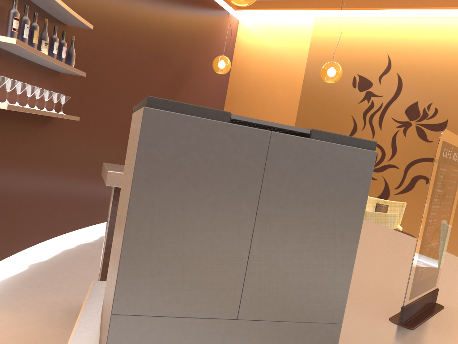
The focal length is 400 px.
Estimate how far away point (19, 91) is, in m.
2.886
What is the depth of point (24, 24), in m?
2.813
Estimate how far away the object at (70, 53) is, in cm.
368.3
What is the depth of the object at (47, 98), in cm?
340.8
